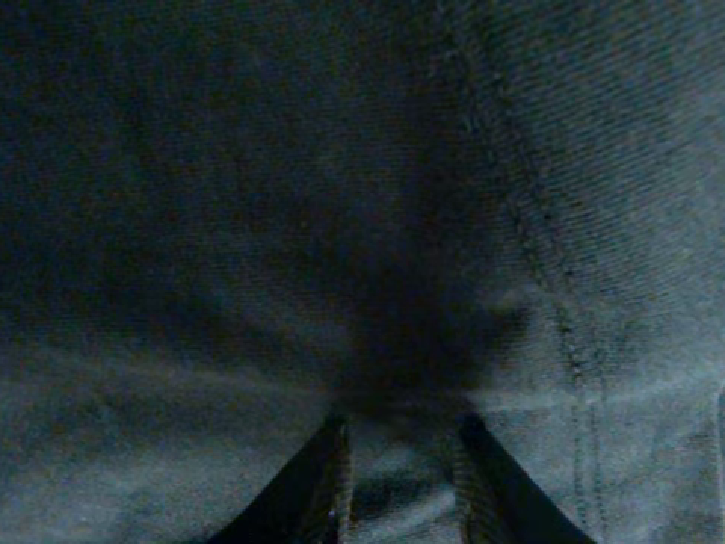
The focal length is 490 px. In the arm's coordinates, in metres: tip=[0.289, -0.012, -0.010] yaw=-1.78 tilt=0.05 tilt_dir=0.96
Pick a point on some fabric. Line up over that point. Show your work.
Fabric: at (404, 212)
Spot straight below the gripper: (401, 439)
Gap right in the picture ≈ 0.000 m
Gap up in the picture ≈ 0.047 m
Picture right, in the arm's axes = (cos(yaw), sin(yaw)) = (cos(-1.78), sin(-1.78)) = (-0.208, -0.978)
Picture up, in the arm's axes = (-sin(yaw), cos(yaw)) = (0.978, -0.208)
Move = gap right * picture right + gap up * picture up = 0.000 * (-0.208, -0.978) + 0.047 * (0.978, -0.208) = (0.046, -0.010) m
Target = tip + move = (0.289, -0.012) + (0.046, -0.010) = (0.335, -0.022) m
Length of the move = sqrt(0.046^2 + (-0.010)^2) = 0.047 m
Lined up to begin with (within 0.02 m)? 0.047 >= 0.02, so no
